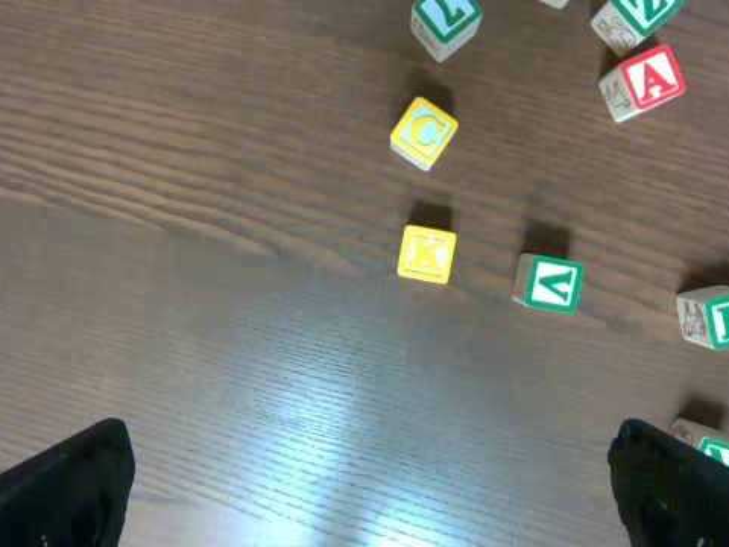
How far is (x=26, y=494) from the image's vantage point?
7.1 cm

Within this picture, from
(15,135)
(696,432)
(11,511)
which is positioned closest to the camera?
(11,511)

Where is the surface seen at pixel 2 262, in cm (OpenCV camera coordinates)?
(-24.9, -0.8, 33.7)

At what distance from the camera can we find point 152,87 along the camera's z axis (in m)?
0.32

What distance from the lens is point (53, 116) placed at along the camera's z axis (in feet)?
1.08

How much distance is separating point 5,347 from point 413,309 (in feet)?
0.93

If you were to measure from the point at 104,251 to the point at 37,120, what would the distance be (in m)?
0.10

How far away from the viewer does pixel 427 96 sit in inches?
12.31

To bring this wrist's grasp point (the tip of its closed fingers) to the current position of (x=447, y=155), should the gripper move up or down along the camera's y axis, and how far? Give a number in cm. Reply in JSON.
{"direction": "up", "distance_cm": 10.9}

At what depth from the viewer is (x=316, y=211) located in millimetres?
322

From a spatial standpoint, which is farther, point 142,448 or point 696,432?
point 142,448

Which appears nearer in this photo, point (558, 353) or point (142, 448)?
point (558, 353)

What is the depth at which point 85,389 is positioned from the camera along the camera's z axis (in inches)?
13.38

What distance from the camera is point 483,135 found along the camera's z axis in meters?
0.31

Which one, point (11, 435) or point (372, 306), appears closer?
point (372, 306)

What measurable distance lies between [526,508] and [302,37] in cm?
34.2

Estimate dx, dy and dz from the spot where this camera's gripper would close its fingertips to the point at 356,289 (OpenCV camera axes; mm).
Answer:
(-5, -23, 229)

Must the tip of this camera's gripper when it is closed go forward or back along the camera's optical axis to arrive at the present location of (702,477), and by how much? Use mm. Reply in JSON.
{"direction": "back", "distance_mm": 27}

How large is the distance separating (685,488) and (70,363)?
1.208 feet

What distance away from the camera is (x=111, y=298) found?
334 millimetres

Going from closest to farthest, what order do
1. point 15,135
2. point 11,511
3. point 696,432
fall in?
point 11,511, point 696,432, point 15,135

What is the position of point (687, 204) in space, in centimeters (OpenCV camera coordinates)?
(20.3, -4.4, 30.7)

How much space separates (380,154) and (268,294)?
0.384ft

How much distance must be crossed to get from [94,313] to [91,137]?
0.12 meters

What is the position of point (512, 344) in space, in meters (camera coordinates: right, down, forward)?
(0.096, 0.046, 0.320)

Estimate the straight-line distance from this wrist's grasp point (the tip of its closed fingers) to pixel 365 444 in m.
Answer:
0.25

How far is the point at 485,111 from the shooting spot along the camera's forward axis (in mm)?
311
